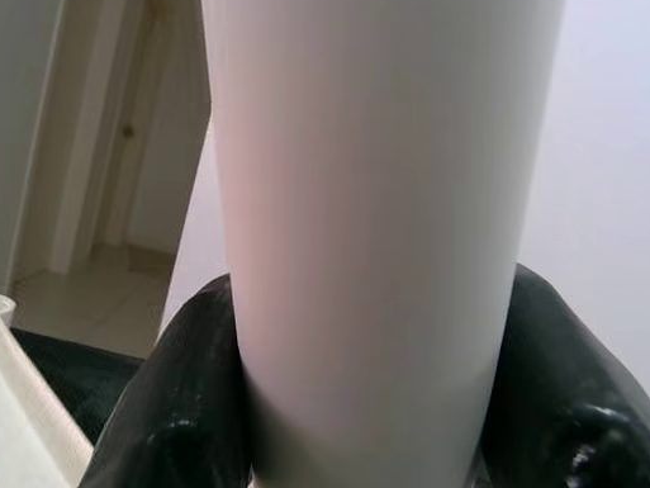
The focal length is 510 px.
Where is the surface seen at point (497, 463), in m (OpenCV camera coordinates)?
(0.022, 0.028, 0.065)

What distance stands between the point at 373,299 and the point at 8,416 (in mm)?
375

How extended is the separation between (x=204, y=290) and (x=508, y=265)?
0.04m

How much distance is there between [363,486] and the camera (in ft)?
0.21

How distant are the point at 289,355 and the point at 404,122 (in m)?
0.03

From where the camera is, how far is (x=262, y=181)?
5.6 centimetres

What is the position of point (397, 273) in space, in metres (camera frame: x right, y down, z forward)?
(0.008, 0.003, 0.055)

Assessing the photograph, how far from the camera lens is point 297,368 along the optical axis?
0.06 metres

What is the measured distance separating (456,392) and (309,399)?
0.059 ft

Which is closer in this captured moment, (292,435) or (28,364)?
(292,435)

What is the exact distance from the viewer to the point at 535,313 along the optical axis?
65mm

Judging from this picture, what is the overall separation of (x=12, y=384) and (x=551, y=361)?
1.346 feet

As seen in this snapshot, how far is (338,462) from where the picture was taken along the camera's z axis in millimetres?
64

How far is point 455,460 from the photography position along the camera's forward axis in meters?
0.07

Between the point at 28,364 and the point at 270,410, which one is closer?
the point at 270,410

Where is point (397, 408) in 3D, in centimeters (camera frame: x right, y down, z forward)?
(0.9, 1.9, 6.1)

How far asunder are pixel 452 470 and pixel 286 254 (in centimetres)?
3.7

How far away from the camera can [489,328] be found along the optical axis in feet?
0.20

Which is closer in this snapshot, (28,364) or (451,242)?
(451,242)

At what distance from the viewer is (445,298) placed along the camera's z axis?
0.187 feet

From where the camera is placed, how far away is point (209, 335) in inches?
2.56
